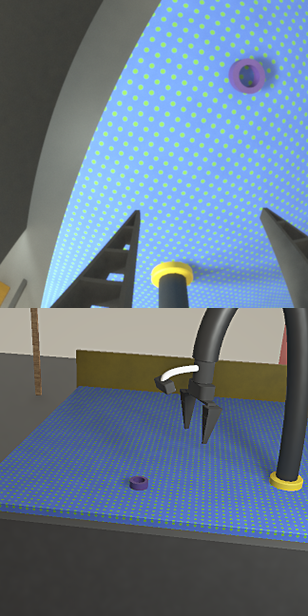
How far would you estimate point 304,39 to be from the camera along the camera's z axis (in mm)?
239

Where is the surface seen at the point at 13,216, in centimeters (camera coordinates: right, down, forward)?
(-76.6, 34.0, 93.7)

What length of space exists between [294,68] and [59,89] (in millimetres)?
930

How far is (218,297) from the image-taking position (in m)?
0.453

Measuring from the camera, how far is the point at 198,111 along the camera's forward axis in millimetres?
290

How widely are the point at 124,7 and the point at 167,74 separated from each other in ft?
2.470

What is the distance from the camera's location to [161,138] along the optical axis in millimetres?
306

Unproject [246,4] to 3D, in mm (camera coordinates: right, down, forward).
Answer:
(133, -216, 230)

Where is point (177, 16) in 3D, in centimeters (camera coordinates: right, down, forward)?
(3.1, -18.8, 24.3)

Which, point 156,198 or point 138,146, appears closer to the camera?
point 138,146

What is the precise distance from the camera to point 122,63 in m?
0.866

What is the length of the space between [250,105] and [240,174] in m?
0.113

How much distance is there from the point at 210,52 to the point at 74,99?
0.817 m

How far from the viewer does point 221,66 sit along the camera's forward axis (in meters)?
0.266

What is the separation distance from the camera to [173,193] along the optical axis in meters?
0.337

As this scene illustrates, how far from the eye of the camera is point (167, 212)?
1.152 feet

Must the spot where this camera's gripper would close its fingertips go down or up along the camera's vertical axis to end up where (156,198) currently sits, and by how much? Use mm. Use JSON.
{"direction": "down", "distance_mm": 25}

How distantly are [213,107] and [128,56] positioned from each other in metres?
0.703

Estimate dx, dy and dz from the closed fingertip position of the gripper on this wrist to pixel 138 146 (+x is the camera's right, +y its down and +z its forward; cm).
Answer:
(-6.1, -5.9, 15.8)

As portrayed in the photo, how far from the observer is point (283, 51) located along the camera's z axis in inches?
9.85

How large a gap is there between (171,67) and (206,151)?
5.28 inches
